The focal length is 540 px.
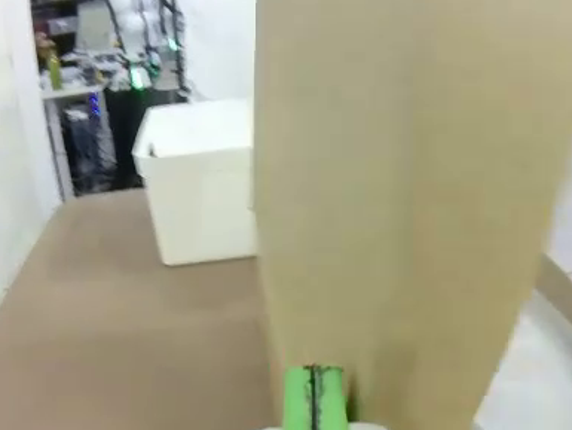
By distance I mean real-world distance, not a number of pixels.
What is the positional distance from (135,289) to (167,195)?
11.2cm

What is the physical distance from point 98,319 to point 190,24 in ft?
6.395

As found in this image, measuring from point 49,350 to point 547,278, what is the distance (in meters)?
0.455

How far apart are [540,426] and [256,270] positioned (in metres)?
0.398

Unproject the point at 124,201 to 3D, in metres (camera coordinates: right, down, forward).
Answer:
(-0.258, -0.023, 0.834)

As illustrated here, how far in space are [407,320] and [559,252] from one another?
2.699 metres

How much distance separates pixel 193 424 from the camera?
1.310 ft

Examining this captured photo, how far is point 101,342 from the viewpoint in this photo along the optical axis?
499mm

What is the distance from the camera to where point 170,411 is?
0.413 metres

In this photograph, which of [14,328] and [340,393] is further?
[14,328]

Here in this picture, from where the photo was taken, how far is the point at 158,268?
0.629 metres

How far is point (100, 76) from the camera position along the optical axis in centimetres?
296.5

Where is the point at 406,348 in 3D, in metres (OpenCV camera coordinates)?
(0.031, 0.034, 0.133)

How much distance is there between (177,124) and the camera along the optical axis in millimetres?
774

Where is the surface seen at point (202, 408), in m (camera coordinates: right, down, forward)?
(-0.068, 0.157, 0.416)

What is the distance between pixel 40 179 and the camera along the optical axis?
5.959 ft

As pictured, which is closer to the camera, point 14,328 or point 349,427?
point 349,427

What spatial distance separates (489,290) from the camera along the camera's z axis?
11.9 cm

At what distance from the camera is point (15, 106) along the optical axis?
1620 millimetres

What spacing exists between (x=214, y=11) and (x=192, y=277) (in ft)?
6.046
